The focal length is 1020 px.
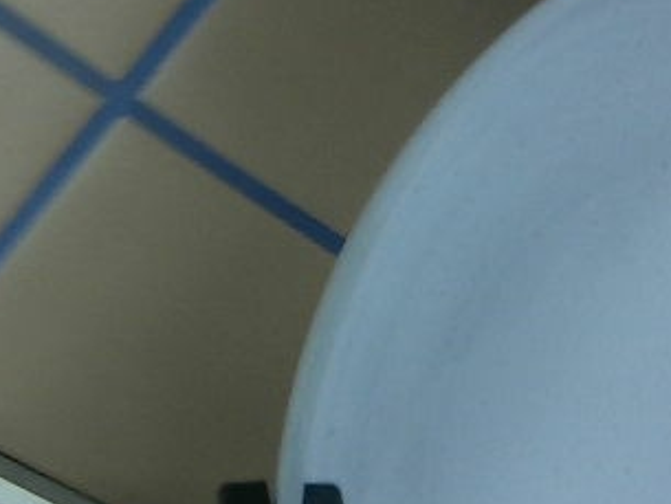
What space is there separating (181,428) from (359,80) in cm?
19.5

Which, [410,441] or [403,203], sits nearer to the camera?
[403,203]

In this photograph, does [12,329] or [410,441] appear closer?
[410,441]

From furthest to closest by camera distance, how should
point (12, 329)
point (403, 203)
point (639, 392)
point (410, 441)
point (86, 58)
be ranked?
point (12, 329) > point (86, 58) > point (639, 392) > point (410, 441) > point (403, 203)

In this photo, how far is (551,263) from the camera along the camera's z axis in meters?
0.202

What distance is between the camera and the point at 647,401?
0.219m

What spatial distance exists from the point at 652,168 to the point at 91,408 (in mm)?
346

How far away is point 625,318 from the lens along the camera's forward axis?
0.698 feet

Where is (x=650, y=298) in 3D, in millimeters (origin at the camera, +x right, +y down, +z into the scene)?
(62, 9, 214)

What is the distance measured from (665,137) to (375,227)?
6.8 cm

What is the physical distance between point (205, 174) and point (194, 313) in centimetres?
7.1

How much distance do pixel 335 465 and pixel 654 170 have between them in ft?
0.273

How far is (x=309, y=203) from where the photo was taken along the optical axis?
446 mm

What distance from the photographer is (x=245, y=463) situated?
1.691ft

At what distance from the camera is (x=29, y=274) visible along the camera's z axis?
17.52 inches

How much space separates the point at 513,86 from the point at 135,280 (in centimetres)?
30.4

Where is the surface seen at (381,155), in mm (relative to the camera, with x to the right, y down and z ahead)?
(19, -41, 440)

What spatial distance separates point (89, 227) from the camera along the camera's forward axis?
0.437 meters

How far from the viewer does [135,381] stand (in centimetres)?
48.2

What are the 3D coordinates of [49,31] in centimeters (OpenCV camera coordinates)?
(-11.3, -8.7, 39.0)

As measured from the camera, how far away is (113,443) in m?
0.499

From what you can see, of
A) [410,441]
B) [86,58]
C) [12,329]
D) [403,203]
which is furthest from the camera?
[12,329]

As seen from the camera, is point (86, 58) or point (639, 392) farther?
point (86, 58)
